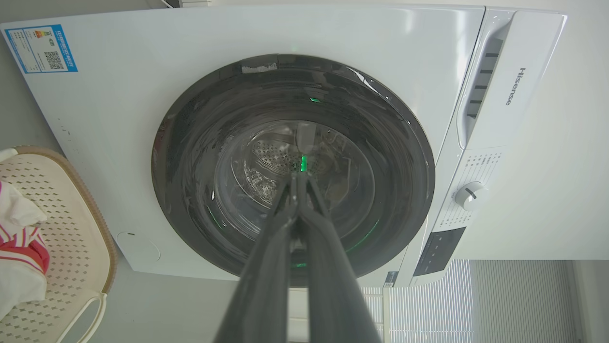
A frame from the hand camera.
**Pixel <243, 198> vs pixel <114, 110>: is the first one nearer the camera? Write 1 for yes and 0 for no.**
0

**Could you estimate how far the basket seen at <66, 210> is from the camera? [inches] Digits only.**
15.7

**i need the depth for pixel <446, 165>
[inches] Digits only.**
17.2

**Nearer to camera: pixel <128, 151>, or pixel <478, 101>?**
pixel <478, 101>

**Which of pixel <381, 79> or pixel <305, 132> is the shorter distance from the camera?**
pixel <381, 79>

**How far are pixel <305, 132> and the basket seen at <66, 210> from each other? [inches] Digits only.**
17.4

